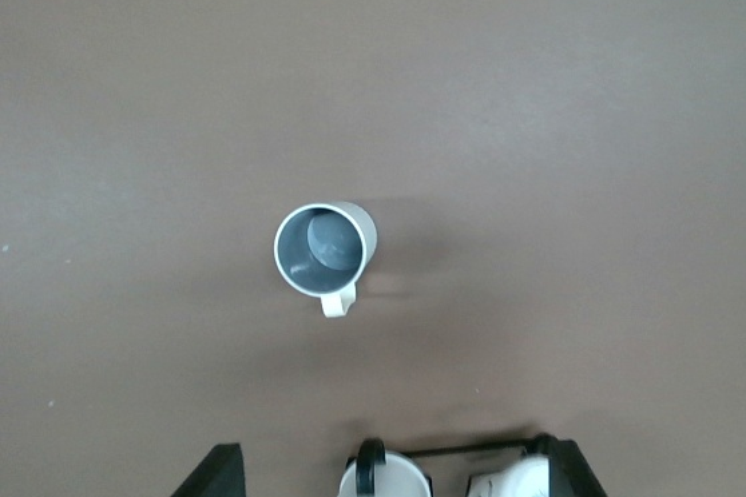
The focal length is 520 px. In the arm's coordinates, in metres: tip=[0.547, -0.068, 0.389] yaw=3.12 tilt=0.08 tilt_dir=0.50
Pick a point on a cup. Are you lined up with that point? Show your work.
Cup: at (325, 243)
Going straight down, the gripper lands at: (442, 262)
Error right in the picture: about -0.123 m
Error up in the picture: about 0.019 m
Picture right, in the arm's axes = (cos(yaw), sin(yaw)) = (cos(3.12), sin(3.12)) = (-1.000, 0.022)
Picture up, in the arm's axes = (-sin(yaw), cos(yaw)) = (-0.022, -1.000)
Move = error right * picture right + error up * picture up = -0.123 * (-1.000, 0.022) + 0.019 * (-0.022, -1.000) = (0.123, -0.022) m
Target = tip + move = (0.547, -0.068) + (0.123, -0.022) = (0.670, -0.090) m
Length of the move = sqrt(0.123^2 + (-0.022)^2) = 0.125 m
Lined up (within 0.02 m)? 0.125 >= 0.02, so no
